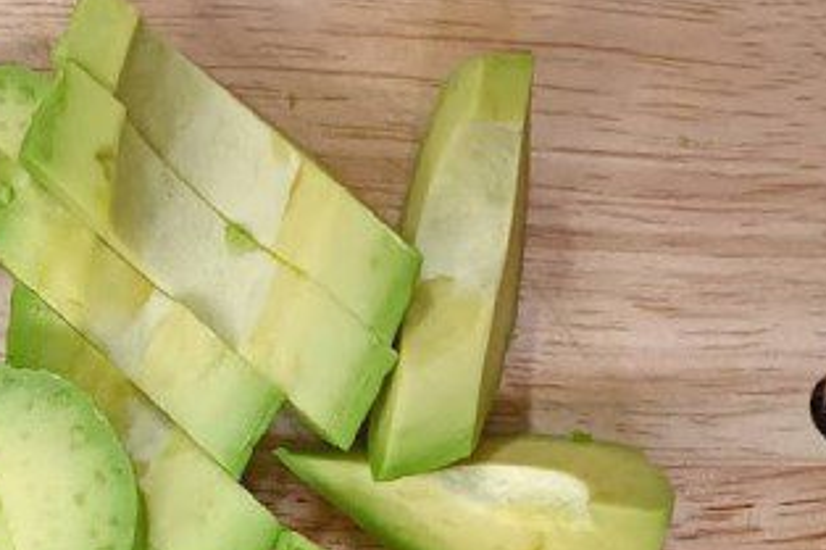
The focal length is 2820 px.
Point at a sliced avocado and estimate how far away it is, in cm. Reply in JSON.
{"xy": [459, 267], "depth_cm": 39.5}
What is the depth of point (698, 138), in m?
0.41
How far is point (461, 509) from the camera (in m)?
0.40
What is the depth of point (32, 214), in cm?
38.9
